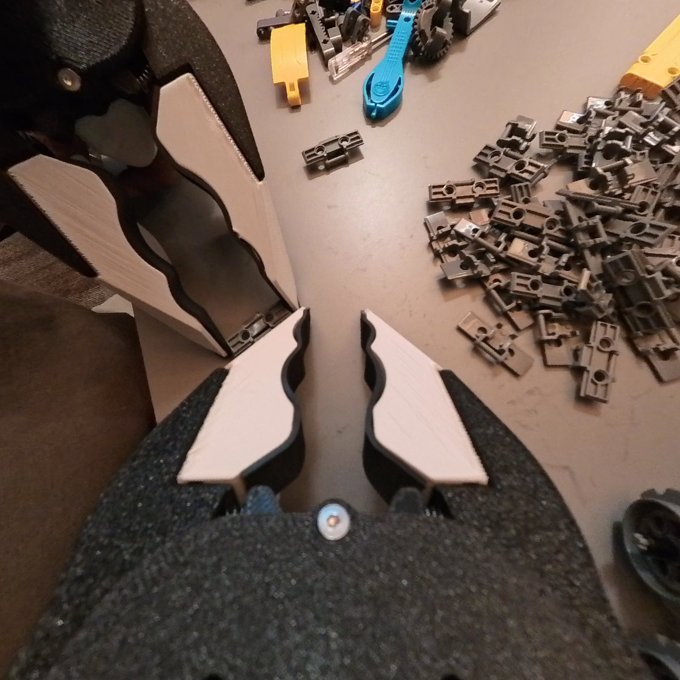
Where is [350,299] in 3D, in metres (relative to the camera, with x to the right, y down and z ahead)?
(0.006, -0.023, 0.161)

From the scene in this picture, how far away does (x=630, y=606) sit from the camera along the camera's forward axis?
114 millimetres

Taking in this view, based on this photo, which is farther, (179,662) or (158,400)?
(158,400)

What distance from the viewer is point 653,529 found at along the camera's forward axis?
0.349 feet

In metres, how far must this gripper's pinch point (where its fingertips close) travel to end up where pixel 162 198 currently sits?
0.15

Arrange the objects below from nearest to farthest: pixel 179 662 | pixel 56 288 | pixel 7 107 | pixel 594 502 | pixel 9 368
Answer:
pixel 179 662 < pixel 7 107 < pixel 594 502 < pixel 9 368 < pixel 56 288

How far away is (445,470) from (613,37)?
0.29m

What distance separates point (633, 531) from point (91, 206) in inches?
9.65

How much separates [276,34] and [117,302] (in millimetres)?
295

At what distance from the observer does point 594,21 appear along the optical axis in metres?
0.19

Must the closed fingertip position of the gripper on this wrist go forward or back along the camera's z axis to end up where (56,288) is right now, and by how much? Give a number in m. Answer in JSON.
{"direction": "forward", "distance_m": 0.908}

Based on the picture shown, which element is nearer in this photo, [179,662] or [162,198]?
[179,662]

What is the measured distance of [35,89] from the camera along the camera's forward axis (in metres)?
0.09

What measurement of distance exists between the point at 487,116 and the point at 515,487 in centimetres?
21.7

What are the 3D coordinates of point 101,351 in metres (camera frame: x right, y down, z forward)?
(-0.146, 0.007, 0.175)

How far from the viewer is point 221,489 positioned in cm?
6.1

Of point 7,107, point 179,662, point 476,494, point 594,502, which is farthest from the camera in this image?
point 594,502

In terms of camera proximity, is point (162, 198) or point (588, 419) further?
point (162, 198)

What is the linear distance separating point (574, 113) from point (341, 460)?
0.787ft

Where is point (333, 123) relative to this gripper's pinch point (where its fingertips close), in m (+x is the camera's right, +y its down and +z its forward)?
(-0.004, -0.132, 0.040)

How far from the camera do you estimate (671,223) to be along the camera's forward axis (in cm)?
14.4

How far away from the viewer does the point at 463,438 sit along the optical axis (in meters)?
0.07

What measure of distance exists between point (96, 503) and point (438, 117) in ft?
0.94

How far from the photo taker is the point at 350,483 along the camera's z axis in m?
0.14

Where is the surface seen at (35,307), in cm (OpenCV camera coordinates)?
(-18.9, -2.0, 17.8)

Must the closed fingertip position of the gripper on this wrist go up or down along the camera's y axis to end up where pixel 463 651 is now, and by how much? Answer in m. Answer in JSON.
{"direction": "down", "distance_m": 0.056}

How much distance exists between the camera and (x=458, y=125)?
18.1 centimetres
